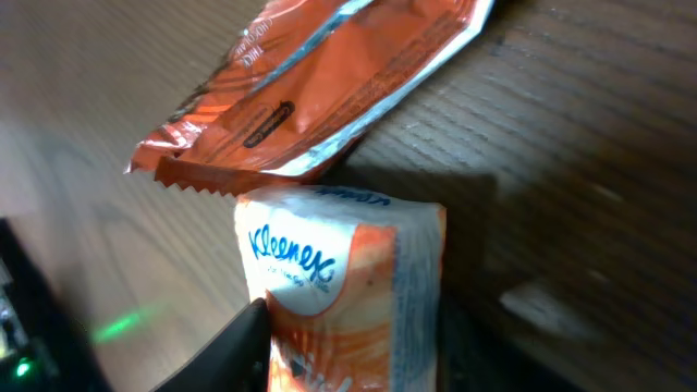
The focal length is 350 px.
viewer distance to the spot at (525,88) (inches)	2.9
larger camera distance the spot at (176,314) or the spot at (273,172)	spot at (176,314)
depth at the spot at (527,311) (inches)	3.3
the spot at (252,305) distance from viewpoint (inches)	3.4
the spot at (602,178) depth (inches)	2.8
